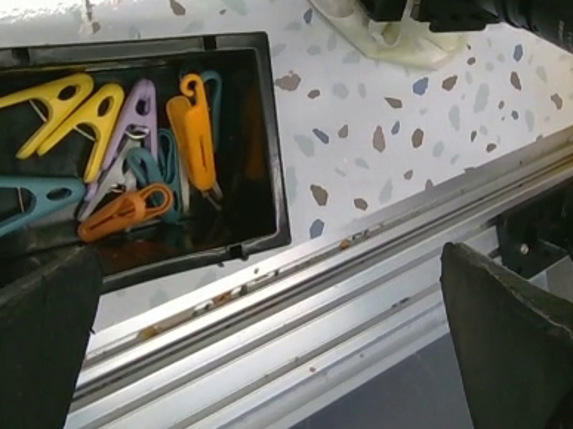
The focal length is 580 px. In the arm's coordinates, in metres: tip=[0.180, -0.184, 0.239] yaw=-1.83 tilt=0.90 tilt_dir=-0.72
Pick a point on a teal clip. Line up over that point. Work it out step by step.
Teal clip: pixel (52, 194)
Where the gripper would land: (104, 179)
Error right in the picture: about -0.028 m
Error up in the picture: about -0.007 m
Picture right, in the arm's axes = (cos(yaw), sin(yaw)) = (cos(-1.83), sin(-1.83)) = (-0.256, -0.967)
Picture up, in the arm's axes = (-sin(yaw), cos(yaw)) = (0.967, -0.256)
Move = error right * picture right + error up * picture up = -0.028 * (-0.256, -0.967) + (-0.007) * (0.967, -0.256) = (0.000, 0.029) m
New position = tip + move = (0.180, -0.184) + (0.000, 0.029) = (0.180, -0.155) m
Length of the move = sqrt(0.000^2 + 0.029^2) = 0.029 m
Already lined up (within 0.02 m)? 0.029 >= 0.02, so no
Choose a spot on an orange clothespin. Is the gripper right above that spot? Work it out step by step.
Orange clothespin: pixel (132, 209)
Where the gripper would land: (104, 179)
Error right in the picture: about 0.011 m
Error up in the picture: about -0.016 m
Picture right, in the arm's axes = (cos(yaw), sin(yaw)) = (cos(-1.83), sin(-1.83)) = (-0.256, -0.967)
Picture up, in the arm's axes = (-sin(yaw), cos(yaw)) = (0.967, -0.256)
Move = error right * picture right + error up * picture up = 0.011 * (-0.256, -0.967) + (-0.016) * (0.967, -0.256) = (-0.018, -0.007) m
New position = tip + move = (0.180, -0.184) + (-0.018, -0.007) = (0.162, -0.191) m
Length of the move = sqrt((-0.018)^2 + (-0.007)^2) = 0.019 m
Lined up (within 0.02 m)? 0.019 < 0.02, so yes
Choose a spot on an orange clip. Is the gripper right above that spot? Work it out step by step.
Orange clip: pixel (187, 116)
Where the gripper would land: (104, 179)
Error right in the picture: about 0.041 m
Error up in the picture: about 0.037 m
Picture right, in the arm's axes = (cos(yaw), sin(yaw)) = (cos(-1.83), sin(-1.83)) = (-0.256, -0.967)
Picture up, in the arm's axes = (-sin(yaw), cos(yaw)) = (0.967, -0.256)
Move = error right * picture right + error up * picture up = 0.041 * (-0.256, -0.967) + 0.037 * (0.967, -0.256) = (0.025, -0.049) m
New position = tip + move = (0.180, -0.184) + (0.025, -0.049) = (0.205, -0.233) m
Length of the move = sqrt(0.025^2 + (-0.049)^2) = 0.055 m
Lined up (within 0.02 m)? 0.055 >= 0.02, so no
